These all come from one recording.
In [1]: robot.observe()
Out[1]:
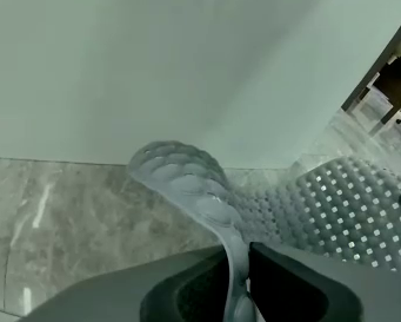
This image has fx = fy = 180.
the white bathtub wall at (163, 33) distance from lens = 8.4 inches
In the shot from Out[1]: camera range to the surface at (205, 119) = 13.7 inches
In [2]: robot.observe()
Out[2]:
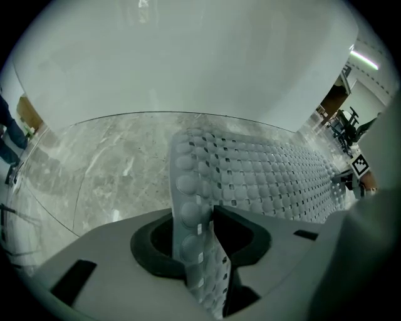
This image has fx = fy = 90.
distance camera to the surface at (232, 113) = 10.6 inches
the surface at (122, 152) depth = 6.7 inches
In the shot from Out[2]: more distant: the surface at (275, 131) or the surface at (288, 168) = The surface at (275, 131)
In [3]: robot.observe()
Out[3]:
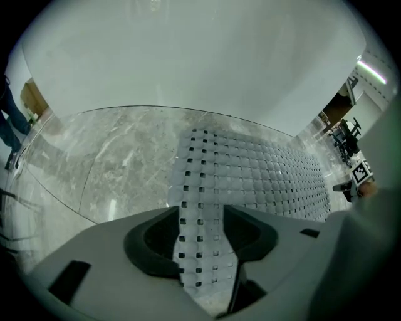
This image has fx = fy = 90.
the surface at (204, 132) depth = 9.5 inches
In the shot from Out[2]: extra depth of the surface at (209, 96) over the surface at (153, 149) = 1.5 inches
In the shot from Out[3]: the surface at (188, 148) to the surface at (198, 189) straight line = 3.6 inches
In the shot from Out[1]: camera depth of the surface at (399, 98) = 36.8 inches
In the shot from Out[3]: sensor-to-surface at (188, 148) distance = 8.1 inches
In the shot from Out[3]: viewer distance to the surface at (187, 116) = 10.4 inches
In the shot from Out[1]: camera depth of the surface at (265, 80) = 11.0 inches
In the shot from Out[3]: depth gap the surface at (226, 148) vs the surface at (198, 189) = 2.2 inches
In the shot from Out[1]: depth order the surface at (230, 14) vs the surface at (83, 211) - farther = The surface at (83, 211)
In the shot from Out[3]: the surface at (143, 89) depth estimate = 8.4 inches
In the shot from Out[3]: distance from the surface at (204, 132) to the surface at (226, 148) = 2.8 inches
